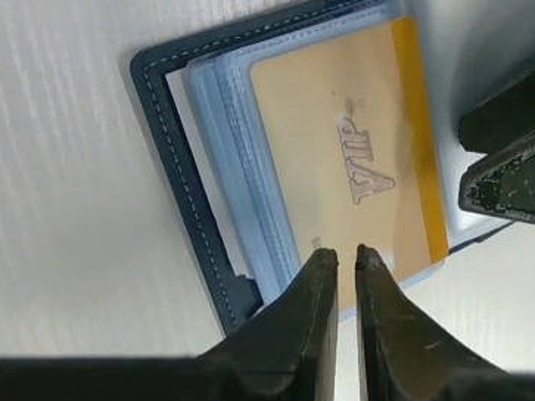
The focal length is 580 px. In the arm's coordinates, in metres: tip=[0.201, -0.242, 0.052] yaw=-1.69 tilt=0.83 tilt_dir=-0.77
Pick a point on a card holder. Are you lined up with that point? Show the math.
Card holder: pixel (238, 298)
Where the gripper would land, going straight down: (287, 229)
Error right in the picture ~ -0.016 m
Error up in the picture ~ -0.021 m
Picture right, in the arm's axes = (cos(yaw), sin(yaw)) = (cos(-1.69), sin(-1.69)) = (-0.119, -0.993)
Picture up, in the arm's axes = (-sin(yaw), cos(yaw)) = (0.993, -0.119)
Move = error right * picture right + error up * picture up = -0.016 * (-0.119, -0.993) + (-0.021) * (0.993, -0.119) = (-0.019, 0.018) m
Goal = tip + move = (0.201, -0.242) + (-0.019, 0.018) = (0.182, -0.224) m
Length of the move = sqrt((-0.019)**2 + 0.018**2) = 0.026 m
Lined up (within 0.02 m)? 0.026 >= 0.02, so no
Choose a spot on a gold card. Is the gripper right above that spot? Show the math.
Gold card: pixel (342, 99)
Where the gripper would land, going straight down: (287, 229)
Error right in the picture ~ 0.019 m
Error up in the picture ~ 0.038 m
Picture right, in the arm's axes = (cos(yaw), sin(yaw)) = (cos(-1.69), sin(-1.69)) = (-0.119, -0.993)
Picture up, in the arm's axes = (-sin(yaw), cos(yaw)) = (0.993, -0.119)
Move = error right * picture right + error up * picture up = 0.019 * (-0.119, -0.993) + 0.038 * (0.993, -0.119) = (0.035, -0.023) m
Goal = tip + move = (0.201, -0.242) + (0.035, -0.023) = (0.236, -0.265) m
Length of the move = sqrt(0.035**2 + (-0.023)**2) = 0.042 m
Lined up (within 0.02 m)? 0.042 >= 0.02, so no
